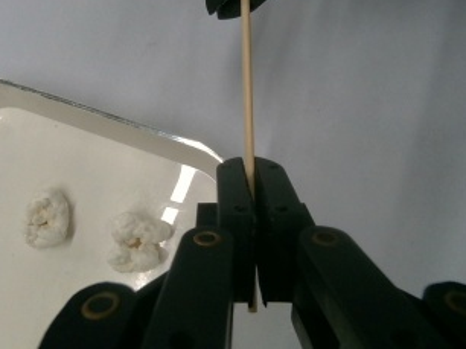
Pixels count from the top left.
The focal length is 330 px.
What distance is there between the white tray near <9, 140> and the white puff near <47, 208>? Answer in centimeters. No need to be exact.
4cm
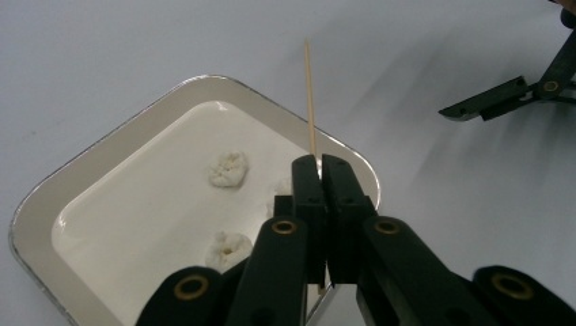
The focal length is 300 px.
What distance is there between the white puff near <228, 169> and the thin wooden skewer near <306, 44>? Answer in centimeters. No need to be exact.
14cm
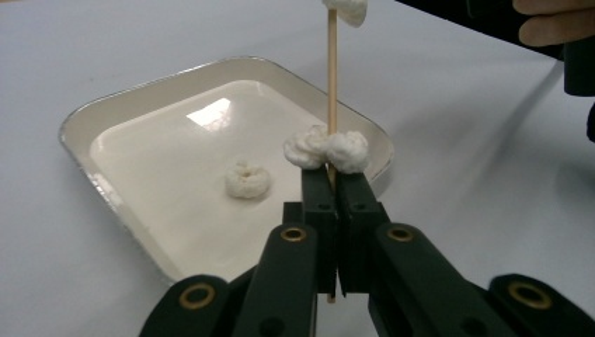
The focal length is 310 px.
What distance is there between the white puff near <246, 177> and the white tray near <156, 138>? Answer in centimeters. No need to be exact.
7cm
